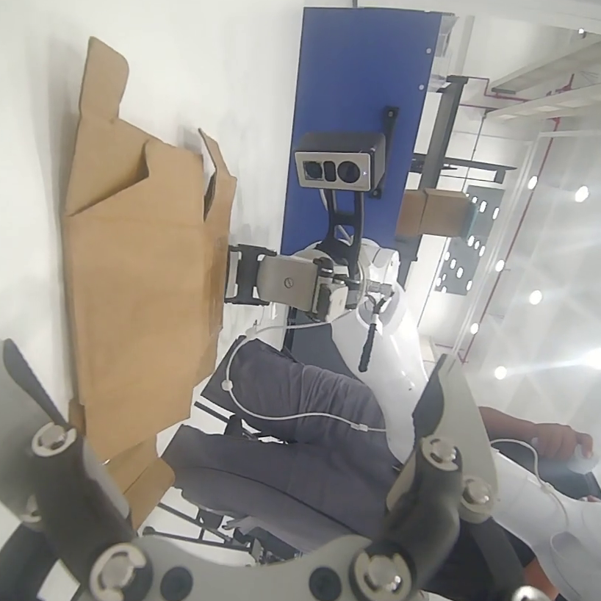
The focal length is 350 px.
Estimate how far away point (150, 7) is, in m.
0.156
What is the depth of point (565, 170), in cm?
549.7
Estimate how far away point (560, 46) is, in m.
5.012
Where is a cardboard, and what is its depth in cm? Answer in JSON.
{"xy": [429, 211], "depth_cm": 71.0}
